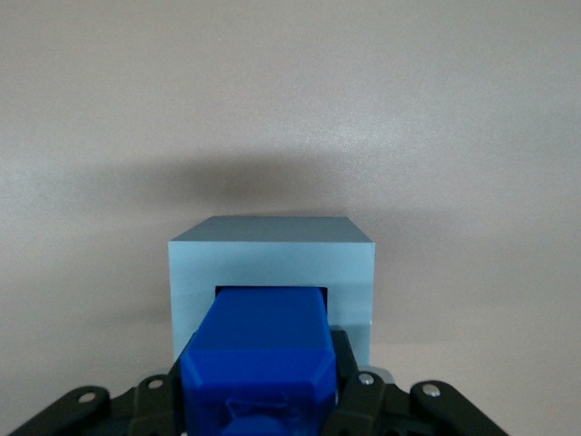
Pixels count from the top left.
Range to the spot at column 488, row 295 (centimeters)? Roughly 24.0 cm.
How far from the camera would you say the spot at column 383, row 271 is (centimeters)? Roughly 23.7 cm.
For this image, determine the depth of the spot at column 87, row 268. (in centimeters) Roughly 23.7 cm.
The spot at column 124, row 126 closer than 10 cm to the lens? No.
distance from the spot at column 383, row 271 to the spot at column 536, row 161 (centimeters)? Roughly 12.2 cm.
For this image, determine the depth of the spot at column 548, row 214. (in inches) Roughly 9.1 in.
